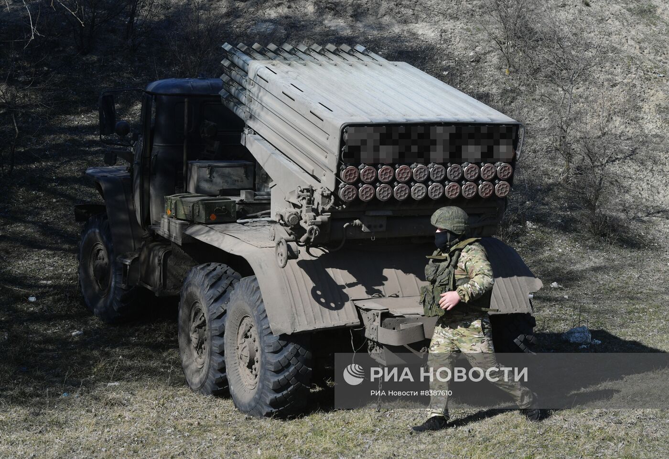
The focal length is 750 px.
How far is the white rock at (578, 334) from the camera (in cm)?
807.8
